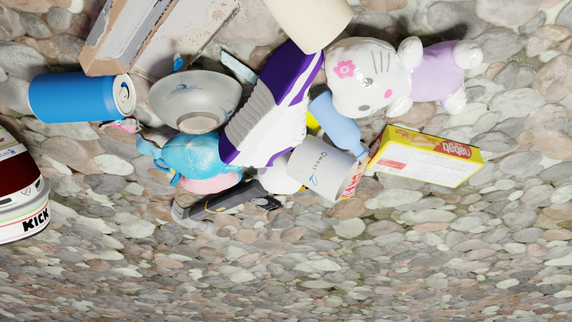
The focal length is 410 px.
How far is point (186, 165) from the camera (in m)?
0.731
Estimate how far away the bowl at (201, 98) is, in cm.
65.4
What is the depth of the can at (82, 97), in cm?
65.4
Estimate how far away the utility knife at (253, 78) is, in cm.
67.3
